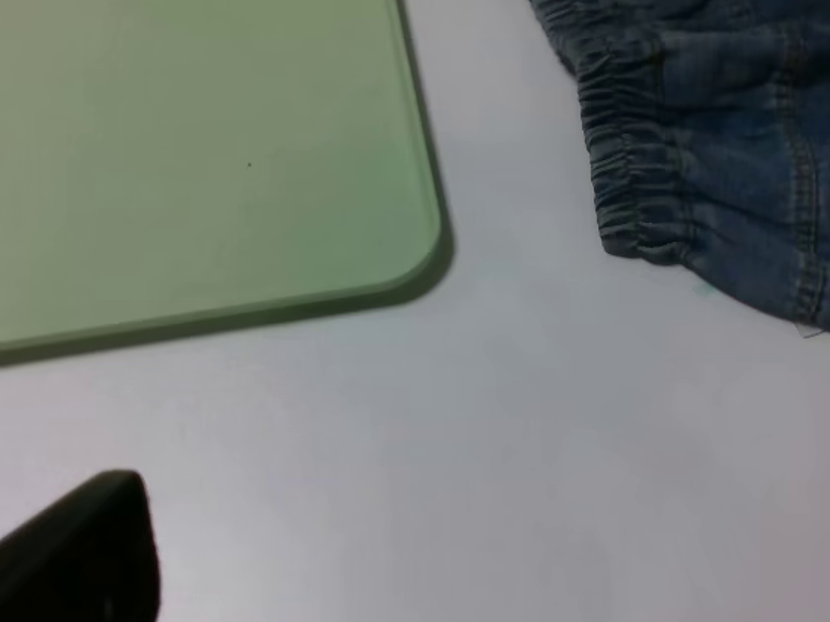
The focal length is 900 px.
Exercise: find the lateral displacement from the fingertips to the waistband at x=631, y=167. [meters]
Right by 0.061 m.
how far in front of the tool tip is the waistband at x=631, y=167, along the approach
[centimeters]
About 27.0 cm.
